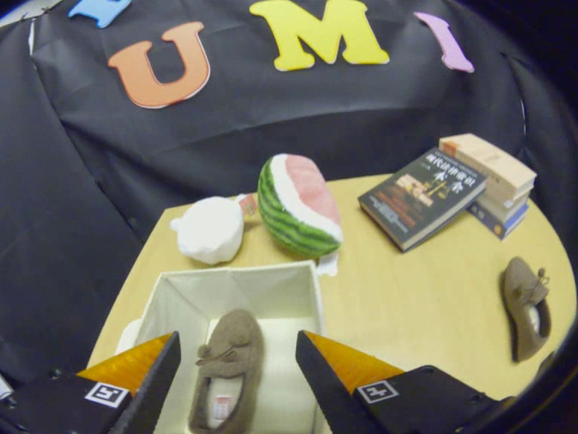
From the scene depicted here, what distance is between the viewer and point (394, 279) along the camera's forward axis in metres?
0.381

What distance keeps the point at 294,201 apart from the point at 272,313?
8.29 inches

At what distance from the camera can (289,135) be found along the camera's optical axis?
67.2 cm

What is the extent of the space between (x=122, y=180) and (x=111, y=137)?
7.89 inches

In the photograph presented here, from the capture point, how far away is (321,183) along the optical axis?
463 mm

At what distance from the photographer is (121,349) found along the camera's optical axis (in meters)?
0.301

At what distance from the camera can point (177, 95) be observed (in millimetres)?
567

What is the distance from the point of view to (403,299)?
0.340 meters

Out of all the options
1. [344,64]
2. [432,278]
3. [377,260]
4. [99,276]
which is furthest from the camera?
[99,276]

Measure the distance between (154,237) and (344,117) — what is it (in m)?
0.693

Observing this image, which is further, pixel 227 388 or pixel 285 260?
pixel 285 260

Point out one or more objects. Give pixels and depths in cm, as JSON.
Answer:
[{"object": "white round plush", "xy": [209, 230], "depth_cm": 42.6}, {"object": "white storage box", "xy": [177, 300], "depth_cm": 27.6}, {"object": "plush watermelon slice", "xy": [300, 205], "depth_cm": 40.5}]

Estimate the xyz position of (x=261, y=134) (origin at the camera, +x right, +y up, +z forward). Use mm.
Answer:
(-72, 279, 666)

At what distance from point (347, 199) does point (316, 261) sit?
0.736ft

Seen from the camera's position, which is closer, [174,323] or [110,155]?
[174,323]

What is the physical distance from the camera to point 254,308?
31.8 cm

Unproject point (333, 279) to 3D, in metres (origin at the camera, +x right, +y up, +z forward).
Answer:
(0.081, -0.124, 0.409)

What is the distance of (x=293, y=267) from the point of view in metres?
0.247
